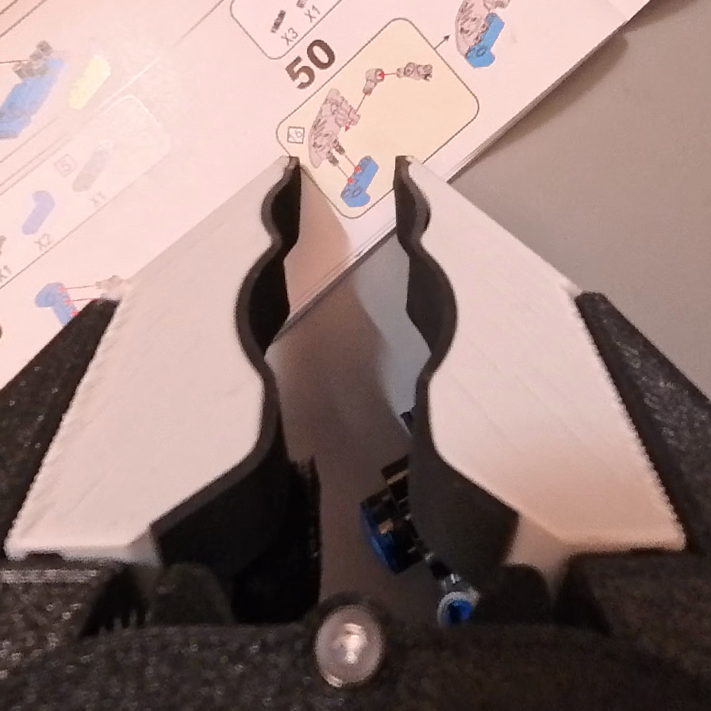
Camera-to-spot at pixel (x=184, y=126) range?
14.6cm
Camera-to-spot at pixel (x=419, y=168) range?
12.8cm
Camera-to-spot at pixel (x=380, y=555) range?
15.5cm
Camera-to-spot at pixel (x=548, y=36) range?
13.7cm
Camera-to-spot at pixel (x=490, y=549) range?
7.6cm
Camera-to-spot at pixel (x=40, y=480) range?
7.3cm
